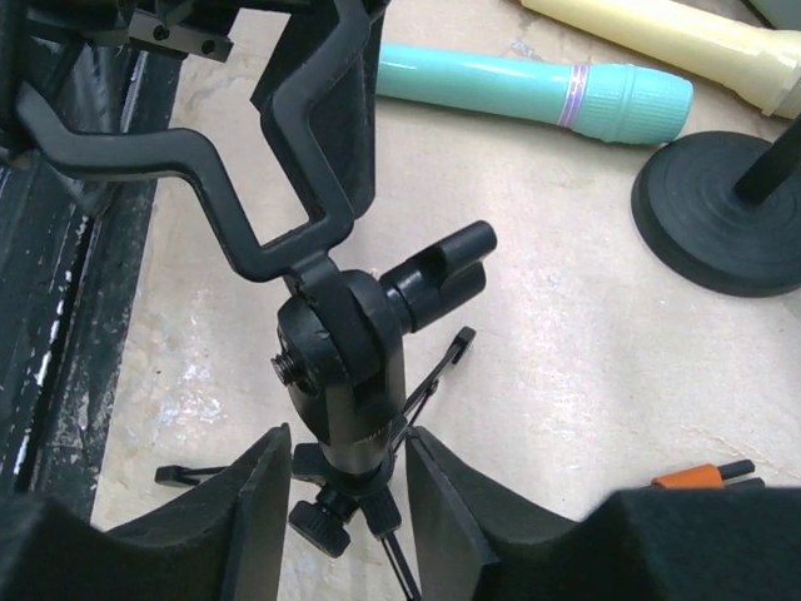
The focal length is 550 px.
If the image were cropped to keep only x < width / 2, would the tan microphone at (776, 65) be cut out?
Yes.

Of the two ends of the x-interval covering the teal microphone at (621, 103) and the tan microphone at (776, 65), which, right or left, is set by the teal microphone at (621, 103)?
Left.

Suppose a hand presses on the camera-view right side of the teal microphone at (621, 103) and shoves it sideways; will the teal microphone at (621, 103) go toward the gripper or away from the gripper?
Toward the gripper.

